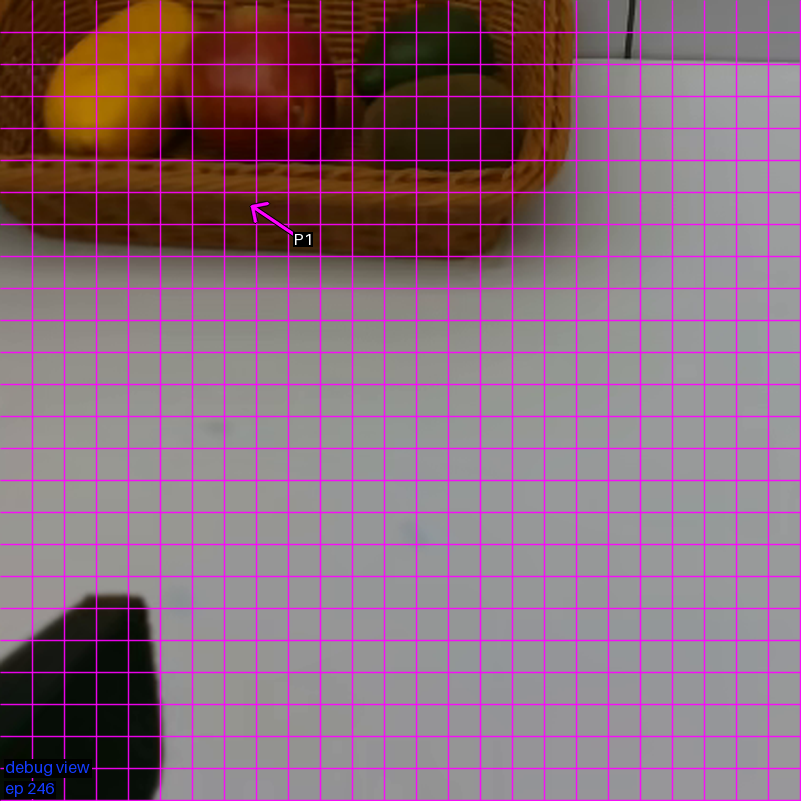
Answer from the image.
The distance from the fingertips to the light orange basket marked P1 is 42.4cm.
